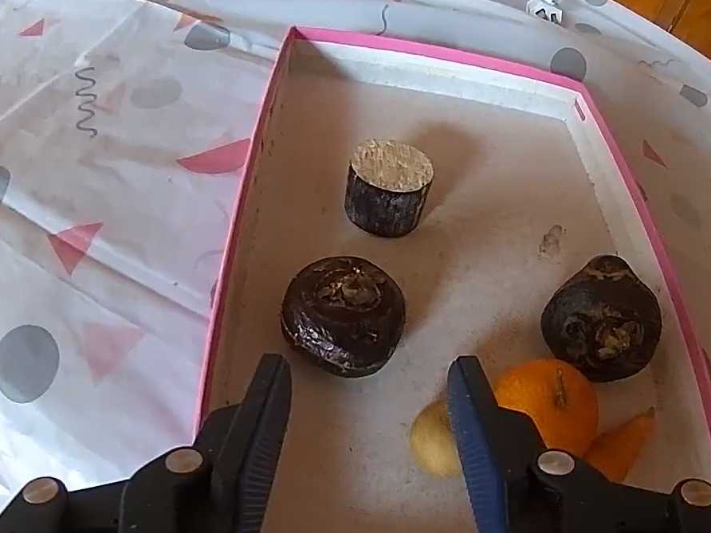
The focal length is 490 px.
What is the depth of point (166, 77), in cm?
25.6
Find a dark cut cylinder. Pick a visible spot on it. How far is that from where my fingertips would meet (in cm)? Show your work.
Where the fingertips would meet: pixel (365, 366), depth ≈ 13.1 cm
Dark cut cylinder: pixel (390, 174), depth ≈ 19.2 cm
Forward = object depth - fingertip depth = 19.2 - 13.1 = 6.1 cm
Right of the fingertips ≈ 1.0 cm
Down from the fingertips ≈ -6.0 cm
Distance = sqrt(forward^2 + right^2 + down^2) = sqrt(6.1^2 + 1.0^2 + (-6.0)^2) = 8.6 cm
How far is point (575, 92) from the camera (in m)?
0.27
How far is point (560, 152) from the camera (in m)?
0.27
